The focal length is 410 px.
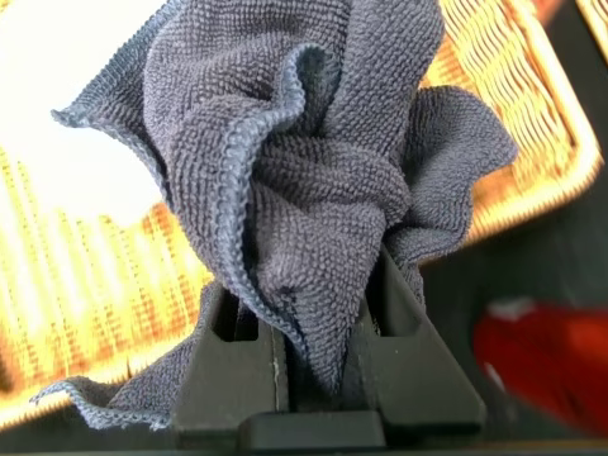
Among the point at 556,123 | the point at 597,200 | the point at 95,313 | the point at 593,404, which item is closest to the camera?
the point at 593,404

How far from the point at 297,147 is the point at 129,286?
22.5cm

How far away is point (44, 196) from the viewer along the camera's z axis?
0.901 feet

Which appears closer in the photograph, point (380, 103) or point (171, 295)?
point (380, 103)

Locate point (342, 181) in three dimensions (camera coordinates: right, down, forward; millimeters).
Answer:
(8, -10, 88)

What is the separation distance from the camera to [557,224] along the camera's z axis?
286 mm

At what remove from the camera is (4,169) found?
0.276m

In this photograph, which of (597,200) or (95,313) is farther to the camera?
(597,200)

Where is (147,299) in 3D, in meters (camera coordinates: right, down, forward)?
(-0.107, 0.049, 0.270)

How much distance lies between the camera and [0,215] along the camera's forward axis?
0.893 feet

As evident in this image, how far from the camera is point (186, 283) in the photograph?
0.272 m

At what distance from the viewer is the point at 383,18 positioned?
0.090 metres

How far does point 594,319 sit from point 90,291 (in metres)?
0.281

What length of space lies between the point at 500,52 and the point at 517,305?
0.152 m

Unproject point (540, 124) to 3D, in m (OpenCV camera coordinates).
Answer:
(0.133, -0.059, 0.245)

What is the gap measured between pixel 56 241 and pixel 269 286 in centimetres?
25.5

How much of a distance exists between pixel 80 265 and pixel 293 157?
0.244 m

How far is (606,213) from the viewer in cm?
28.7

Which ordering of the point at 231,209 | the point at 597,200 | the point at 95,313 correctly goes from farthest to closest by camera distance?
the point at 597,200 > the point at 95,313 > the point at 231,209

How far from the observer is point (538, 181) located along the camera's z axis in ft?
0.790

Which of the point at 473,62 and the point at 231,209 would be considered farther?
the point at 473,62

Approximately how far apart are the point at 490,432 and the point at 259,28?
0.276 m

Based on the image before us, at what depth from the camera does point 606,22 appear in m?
0.292
